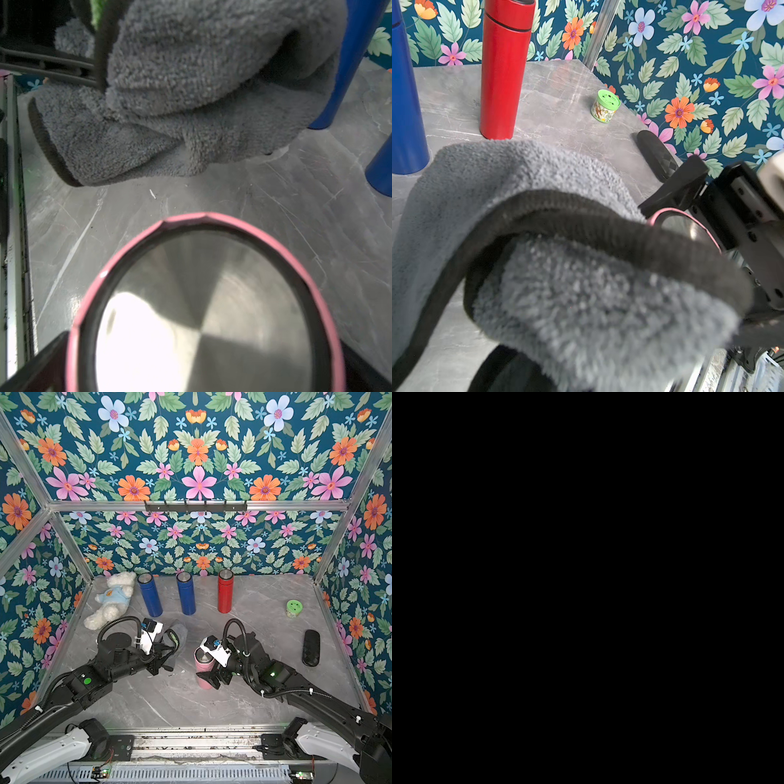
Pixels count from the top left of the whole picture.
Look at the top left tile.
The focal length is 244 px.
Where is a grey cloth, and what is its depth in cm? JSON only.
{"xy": [207, 87], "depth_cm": 8.6}
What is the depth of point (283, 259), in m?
0.073
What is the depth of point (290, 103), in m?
0.114
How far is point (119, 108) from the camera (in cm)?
10.1
